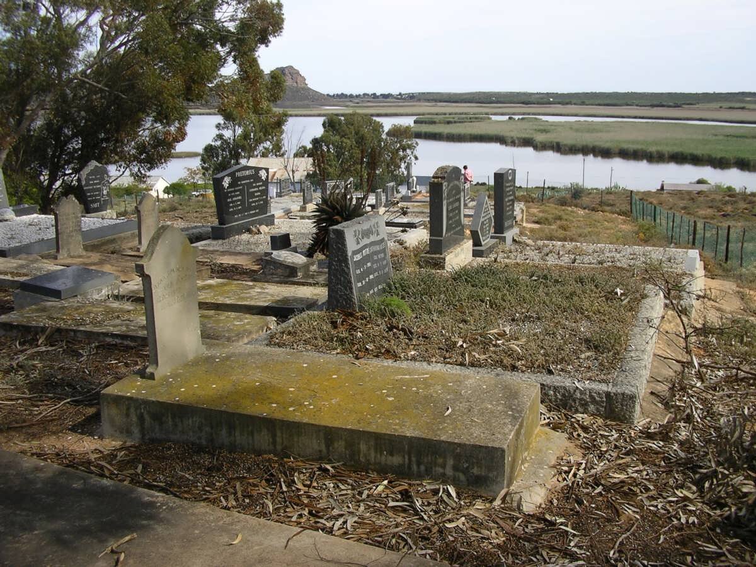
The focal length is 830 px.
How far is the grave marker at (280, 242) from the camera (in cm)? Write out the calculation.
Opposite edges: (269, 241), (291, 241)
Actual span across the view ≈ 26.3 cm
Span in pixels = 291 − 269 = 22 px
Depth = focal length × actual span / span in pixels = 830 × 26.3 / 22 = 992.2 cm
